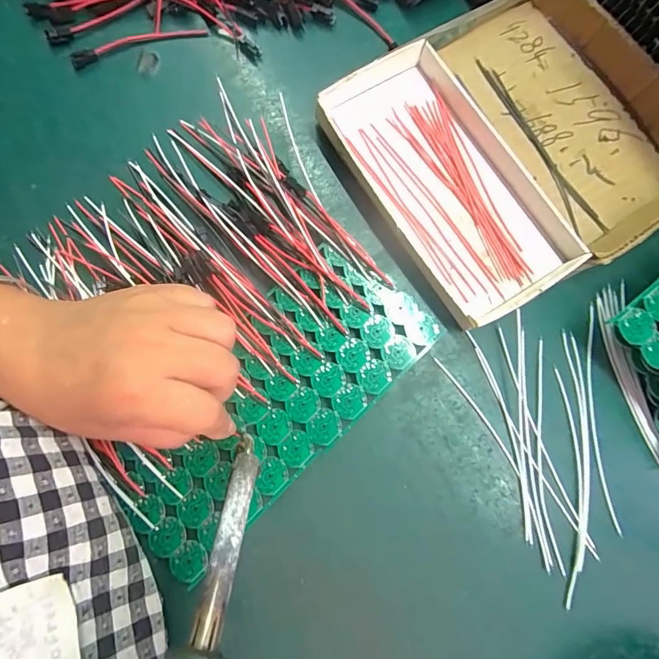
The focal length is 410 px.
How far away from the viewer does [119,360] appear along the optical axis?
18.1 centimetres

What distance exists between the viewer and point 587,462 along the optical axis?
0.881 ft

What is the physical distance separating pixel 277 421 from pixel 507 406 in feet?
0.484

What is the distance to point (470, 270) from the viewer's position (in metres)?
0.280

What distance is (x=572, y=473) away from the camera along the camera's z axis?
26.8cm

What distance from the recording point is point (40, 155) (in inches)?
10.96

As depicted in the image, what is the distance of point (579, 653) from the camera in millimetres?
250

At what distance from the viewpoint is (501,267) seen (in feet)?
0.922

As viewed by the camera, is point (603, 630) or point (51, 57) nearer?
point (603, 630)

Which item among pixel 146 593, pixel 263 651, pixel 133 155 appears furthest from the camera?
pixel 133 155

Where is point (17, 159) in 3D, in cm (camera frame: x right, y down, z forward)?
(-22.3, -12.2, 27.7)

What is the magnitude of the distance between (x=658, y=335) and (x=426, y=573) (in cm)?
19.7

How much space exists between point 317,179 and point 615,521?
0.957ft

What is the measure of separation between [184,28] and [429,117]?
197 millimetres

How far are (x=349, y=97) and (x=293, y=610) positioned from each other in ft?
1.102

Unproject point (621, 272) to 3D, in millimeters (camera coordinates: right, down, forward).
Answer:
(199, -40, 290)

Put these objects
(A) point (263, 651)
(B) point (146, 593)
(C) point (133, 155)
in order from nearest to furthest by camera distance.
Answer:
(B) point (146, 593) → (A) point (263, 651) → (C) point (133, 155)

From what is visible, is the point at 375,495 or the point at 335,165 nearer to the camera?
the point at 375,495

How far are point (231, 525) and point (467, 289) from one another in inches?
7.94

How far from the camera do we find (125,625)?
0.201 meters

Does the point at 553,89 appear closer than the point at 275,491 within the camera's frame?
No

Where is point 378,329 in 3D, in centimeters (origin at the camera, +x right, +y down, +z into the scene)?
(3.0, 0.0, 26.4)

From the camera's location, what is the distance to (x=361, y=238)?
28.3cm
